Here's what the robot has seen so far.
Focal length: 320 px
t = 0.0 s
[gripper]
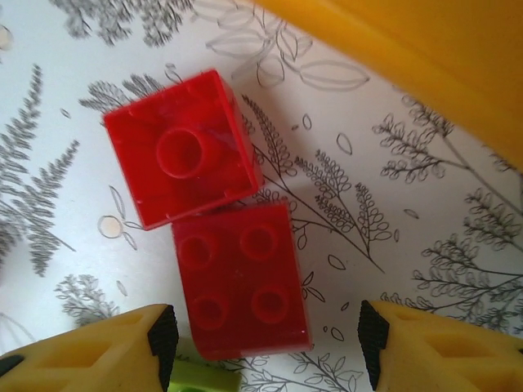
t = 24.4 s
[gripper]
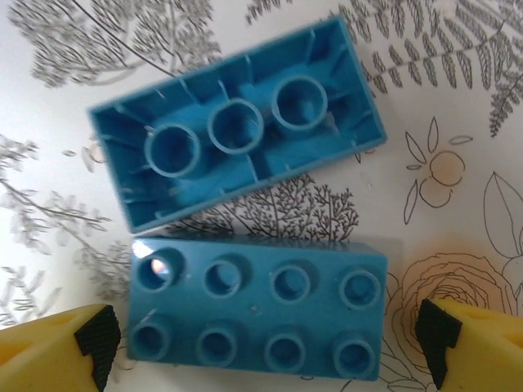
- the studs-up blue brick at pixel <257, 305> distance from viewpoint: 80 millimetres
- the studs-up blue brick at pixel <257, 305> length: 63 millimetres
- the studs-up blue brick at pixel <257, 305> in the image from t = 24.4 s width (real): 32 millimetres
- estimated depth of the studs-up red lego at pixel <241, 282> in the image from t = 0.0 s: 83 millimetres
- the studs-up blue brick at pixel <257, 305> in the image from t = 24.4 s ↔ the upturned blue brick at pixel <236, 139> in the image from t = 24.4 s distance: 45 millimetres
